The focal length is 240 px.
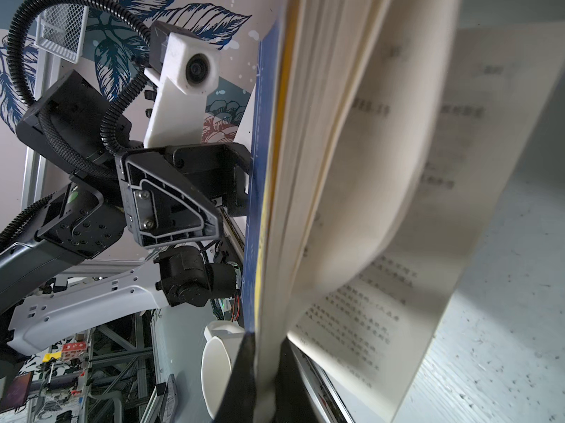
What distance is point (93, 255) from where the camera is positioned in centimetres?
24.9

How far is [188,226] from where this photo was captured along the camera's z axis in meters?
0.158

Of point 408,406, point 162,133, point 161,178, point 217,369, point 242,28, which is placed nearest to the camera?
point 161,178

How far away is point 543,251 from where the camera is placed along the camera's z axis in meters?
0.191

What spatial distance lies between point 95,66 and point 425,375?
0.682 meters

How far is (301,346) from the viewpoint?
159 mm

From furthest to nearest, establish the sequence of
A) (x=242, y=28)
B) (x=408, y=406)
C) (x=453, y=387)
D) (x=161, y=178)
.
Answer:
(x=242, y=28) → (x=408, y=406) → (x=453, y=387) → (x=161, y=178)

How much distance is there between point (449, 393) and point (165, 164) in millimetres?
290

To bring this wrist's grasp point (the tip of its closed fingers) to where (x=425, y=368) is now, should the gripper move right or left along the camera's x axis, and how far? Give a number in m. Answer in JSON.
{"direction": "right", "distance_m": 0.138}

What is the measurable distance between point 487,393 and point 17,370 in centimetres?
53.7

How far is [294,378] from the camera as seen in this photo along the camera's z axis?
70 mm

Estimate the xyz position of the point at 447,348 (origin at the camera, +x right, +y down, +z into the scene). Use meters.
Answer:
(0.143, 0.113, 0.223)

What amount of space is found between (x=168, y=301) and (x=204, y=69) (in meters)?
0.331

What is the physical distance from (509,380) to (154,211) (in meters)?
0.287

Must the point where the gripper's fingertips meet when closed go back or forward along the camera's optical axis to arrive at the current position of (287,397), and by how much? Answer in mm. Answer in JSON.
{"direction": "back", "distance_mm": 30}

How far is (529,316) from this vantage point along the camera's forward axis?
0.628 feet

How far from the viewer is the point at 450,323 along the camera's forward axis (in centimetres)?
22.4

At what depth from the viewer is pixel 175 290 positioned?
1.193 feet

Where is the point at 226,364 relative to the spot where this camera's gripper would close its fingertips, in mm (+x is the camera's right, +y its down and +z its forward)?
(-64, 132, 205)

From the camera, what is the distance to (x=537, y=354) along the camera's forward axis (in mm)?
186

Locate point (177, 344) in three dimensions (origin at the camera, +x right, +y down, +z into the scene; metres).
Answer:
(-0.301, 0.353, 0.660)

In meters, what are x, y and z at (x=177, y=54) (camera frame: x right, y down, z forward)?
(-0.069, -0.096, 0.149)

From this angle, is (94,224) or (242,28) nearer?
(94,224)

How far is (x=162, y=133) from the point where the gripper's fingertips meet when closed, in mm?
160

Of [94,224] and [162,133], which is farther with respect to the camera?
[94,224]

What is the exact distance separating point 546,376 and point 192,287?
0.379 metres
